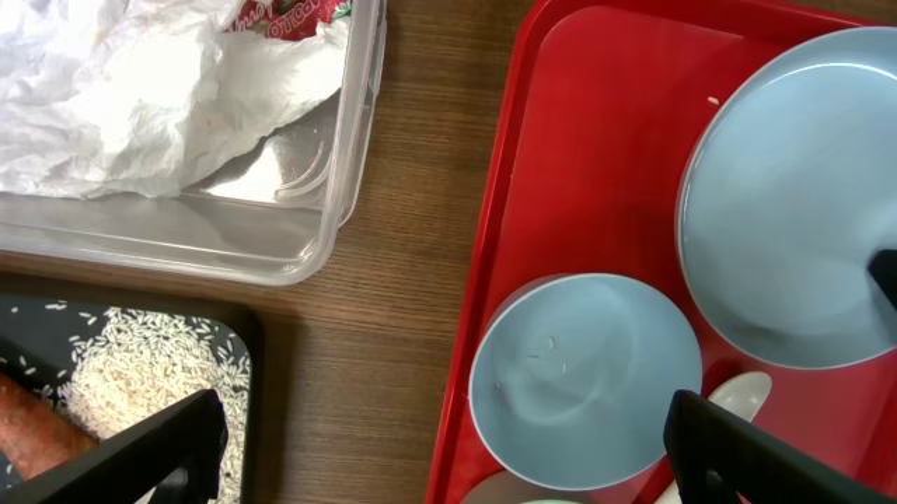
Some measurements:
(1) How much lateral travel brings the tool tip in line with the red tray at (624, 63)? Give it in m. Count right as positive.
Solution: 0.094
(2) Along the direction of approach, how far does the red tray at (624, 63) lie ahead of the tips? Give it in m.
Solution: 0.191
